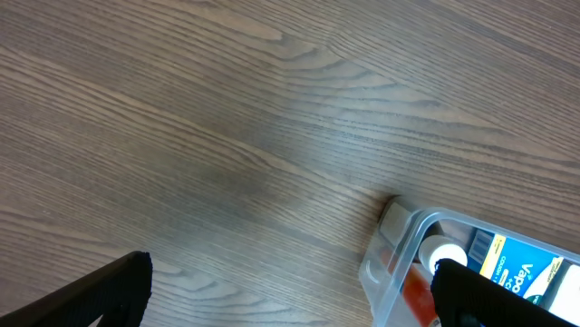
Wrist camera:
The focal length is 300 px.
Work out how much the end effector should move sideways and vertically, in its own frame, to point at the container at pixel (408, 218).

The in-plane displacement from the gripper axis to the container at pixel (408, 218) amounts to 10.4 cm right and 8.6 cm down.

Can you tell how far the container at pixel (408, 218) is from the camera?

Estimated at 26.1 cm.

